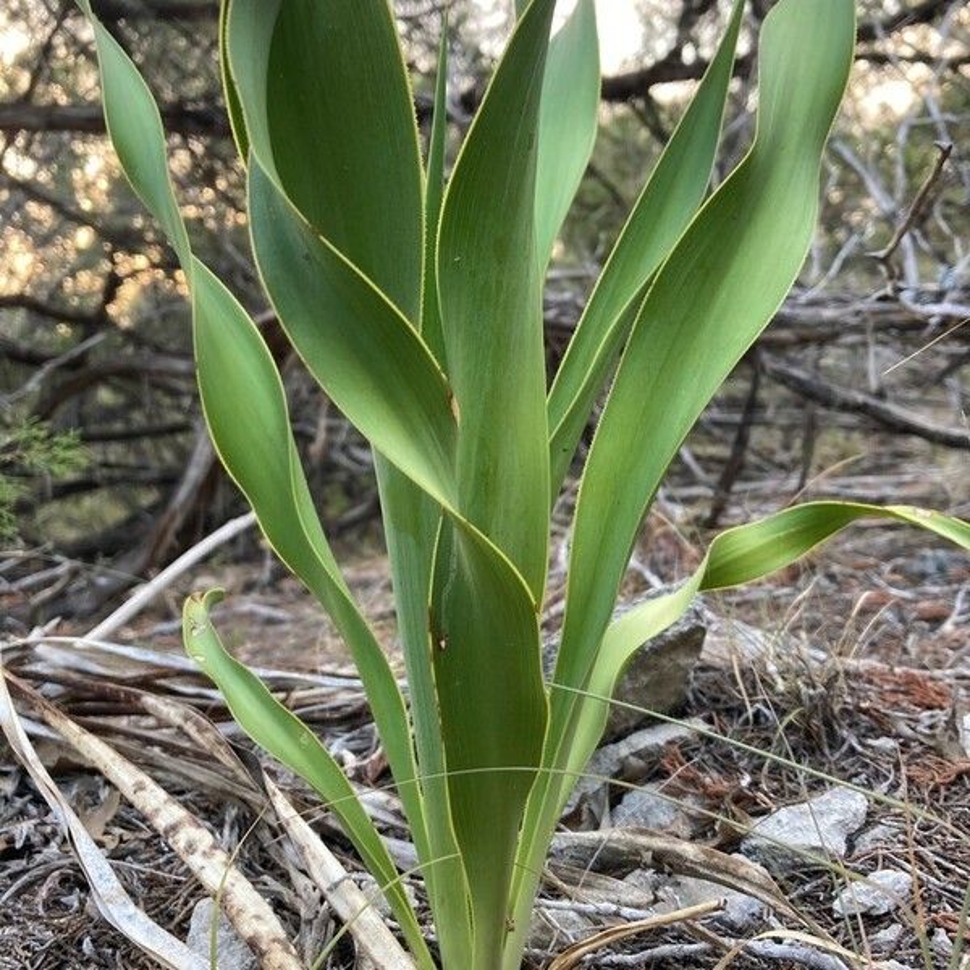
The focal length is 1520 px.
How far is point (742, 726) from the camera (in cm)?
81.2
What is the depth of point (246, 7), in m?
0.479
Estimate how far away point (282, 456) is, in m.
0.584
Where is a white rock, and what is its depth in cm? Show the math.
Pixel: (807, 830)
Opposite edges: (744, 854), (867, 805)
Size in the image = √((867 - 744)² + (854 - 805)²) = 132 px
Actual size ≈ 6.0 cm
Depth = focal length · actual size / size in the image = 1520 · 6.0 / 132 = 69.1 cm
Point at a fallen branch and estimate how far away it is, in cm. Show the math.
Pixel: (864, 404)
Opposite edges: (762, 366), (969, 445)
Size in the image = √((969 - 762)² + (445 - 366)²) = 222 px
Actual size ≈ 20.9 cm
Depth = focal length · actual size / size in the image = 1520 · 20.9 / 222 = 143.1 cm
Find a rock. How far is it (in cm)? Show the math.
Pixel: (621, 767)
Opposite edges: (563, 817), (697, 718)
Size in the image = √((697 - 563)² + (817 - 718)²) = 167 px
Actual size ≈ 8.4 cm
Depth = focal length · actual size / size in the image = 1520 · 8.4 / 167 = 76.5 cm
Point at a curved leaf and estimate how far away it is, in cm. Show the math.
Pixel: (293, 752)
Opposite edges: (186, 600), (432, 965)
Size in the image = √((432 - 186)² + (965 - 600)²) = 440 px
Actual size ≈ 17.3 cm
Depth = focal length · actual size / size in the image = 1520 · 17.3 / 440 = 59.8 cm
